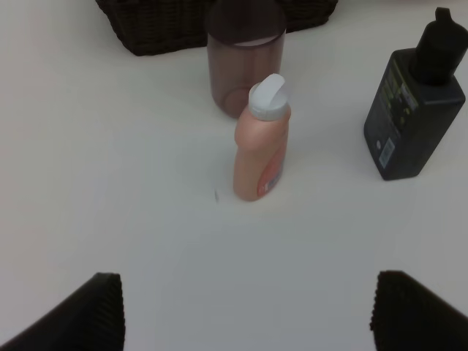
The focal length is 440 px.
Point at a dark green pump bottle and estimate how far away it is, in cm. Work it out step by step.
Pixel: (416, 109)
Endpoints: (383, 74), (454, 118)
Size in pixels = √((454 − 383)² + (118 − 74)²) = 84 px
Physical size ≈ 6.7 cm
Depth = focal length × physical size ÷ size in pixels = 440 × 6.7 ÷ 84 = 35.1 cm
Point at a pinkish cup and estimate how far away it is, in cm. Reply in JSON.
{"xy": [244, 58], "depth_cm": 36.9}
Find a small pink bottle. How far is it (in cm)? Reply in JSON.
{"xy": [260, 146], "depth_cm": 32.5}
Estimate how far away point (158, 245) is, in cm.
37.3
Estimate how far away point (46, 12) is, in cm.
51.8
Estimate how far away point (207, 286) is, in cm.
35.6
